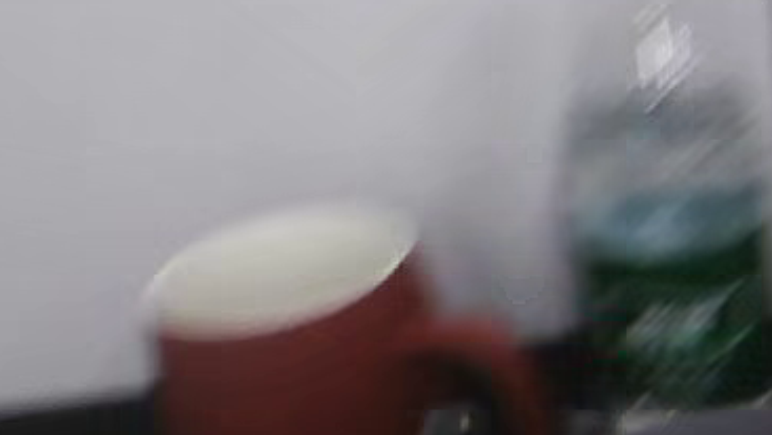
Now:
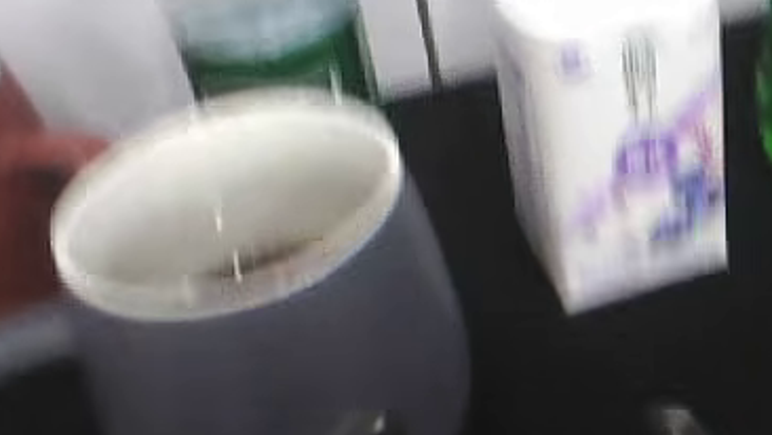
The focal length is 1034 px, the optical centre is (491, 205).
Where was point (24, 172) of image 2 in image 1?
[417, 352]
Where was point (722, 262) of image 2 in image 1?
out of view
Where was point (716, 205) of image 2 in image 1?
out of view
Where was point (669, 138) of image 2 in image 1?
out of view
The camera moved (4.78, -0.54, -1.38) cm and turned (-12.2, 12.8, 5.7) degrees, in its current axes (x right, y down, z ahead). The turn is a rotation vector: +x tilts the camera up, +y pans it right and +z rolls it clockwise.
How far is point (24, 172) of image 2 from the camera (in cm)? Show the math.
Match in image 1: (417, 352)
Lens distortion: small
With the camera's turn undone = (417, 352) rotated by (12.2, -12.8, -5.7) degrees = (183, 150)
Parallax in x = 183 - 24 = 159 px
Pixels from centre = 183 - 491 = -308 px
Depth = (focal length · move right - pixels from centre · move ahead) / parallax = (1034 · 4.78 - (-308) · (-1.38)) / 159 = (4942.52 - 425.04) / 159 = 4517.48 / 159 = 28.4 cm
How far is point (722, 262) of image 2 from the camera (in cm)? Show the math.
Match in image 1: out of view, so can't triangulate
Depth by eye ≈ 30.4 cm
